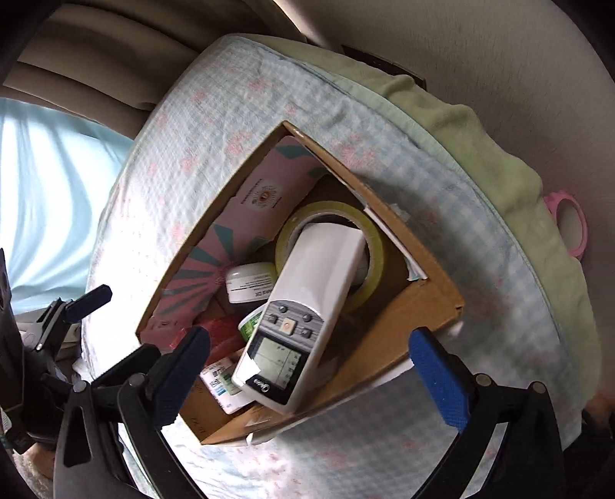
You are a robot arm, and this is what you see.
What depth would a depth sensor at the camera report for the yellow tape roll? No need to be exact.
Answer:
177mm
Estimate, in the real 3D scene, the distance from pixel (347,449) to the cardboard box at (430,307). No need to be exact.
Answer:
217mm
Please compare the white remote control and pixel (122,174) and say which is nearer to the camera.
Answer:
The white remote control
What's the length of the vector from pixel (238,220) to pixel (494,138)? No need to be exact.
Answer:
457mm
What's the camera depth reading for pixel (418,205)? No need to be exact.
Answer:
191mm
